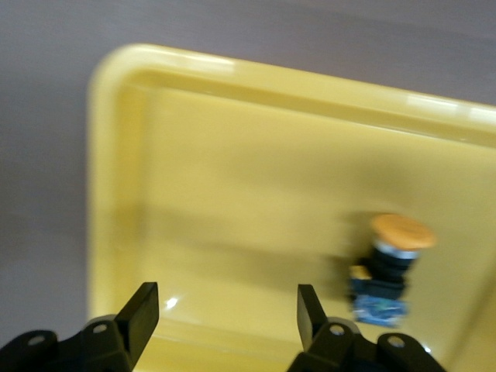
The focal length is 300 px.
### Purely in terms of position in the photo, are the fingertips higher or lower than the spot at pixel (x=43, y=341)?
Higher.

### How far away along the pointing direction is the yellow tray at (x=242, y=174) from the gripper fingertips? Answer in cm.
6.4

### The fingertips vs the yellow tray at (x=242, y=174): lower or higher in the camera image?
Lower.

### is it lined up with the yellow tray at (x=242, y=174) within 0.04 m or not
No.

